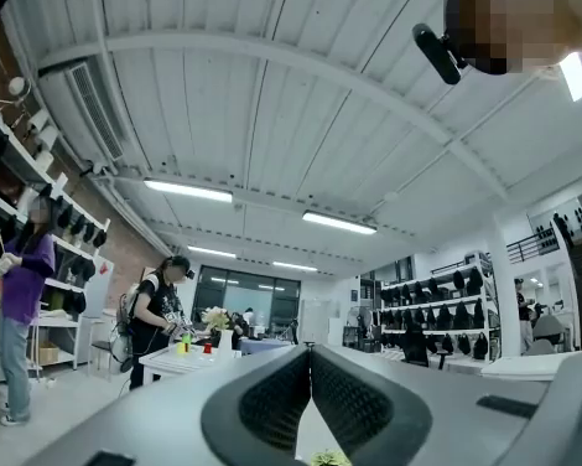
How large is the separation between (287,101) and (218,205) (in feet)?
7.600

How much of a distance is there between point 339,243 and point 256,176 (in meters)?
2.592

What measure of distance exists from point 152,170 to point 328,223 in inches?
112.86

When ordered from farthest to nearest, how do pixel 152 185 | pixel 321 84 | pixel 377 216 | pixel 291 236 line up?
pixel 291 236
pixel 377 216
pixel 152 185
pixel 321 84

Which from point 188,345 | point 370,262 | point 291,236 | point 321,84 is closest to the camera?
point 188,345

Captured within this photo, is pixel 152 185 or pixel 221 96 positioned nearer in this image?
pixel 221 96

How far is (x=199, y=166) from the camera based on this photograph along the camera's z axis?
8.304 ft

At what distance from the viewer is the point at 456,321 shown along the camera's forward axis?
1817mm

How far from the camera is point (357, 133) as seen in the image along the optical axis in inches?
71.91

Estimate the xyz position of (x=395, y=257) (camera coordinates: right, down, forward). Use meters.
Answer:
(2.857, 0.622, 4.624)

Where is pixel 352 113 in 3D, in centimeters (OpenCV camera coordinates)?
(57.2, -118.6, 164.0)

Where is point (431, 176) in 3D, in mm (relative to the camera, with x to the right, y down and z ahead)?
(1859, -809, 2101)

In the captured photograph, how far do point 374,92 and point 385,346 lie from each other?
153.98 inches

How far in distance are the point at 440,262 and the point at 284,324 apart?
503.9 centimetres

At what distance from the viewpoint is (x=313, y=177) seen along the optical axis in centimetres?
253.5

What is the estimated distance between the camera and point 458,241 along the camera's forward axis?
4.188 metres

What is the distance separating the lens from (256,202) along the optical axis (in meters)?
2.842

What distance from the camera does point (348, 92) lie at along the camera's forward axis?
4.795 feet

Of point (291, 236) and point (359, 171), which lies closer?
point (359, 171)

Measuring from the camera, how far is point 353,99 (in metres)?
1.517

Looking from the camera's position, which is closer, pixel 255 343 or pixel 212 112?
pixel 212 112

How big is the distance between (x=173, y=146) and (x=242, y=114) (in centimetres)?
109.8

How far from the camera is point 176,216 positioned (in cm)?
389.1
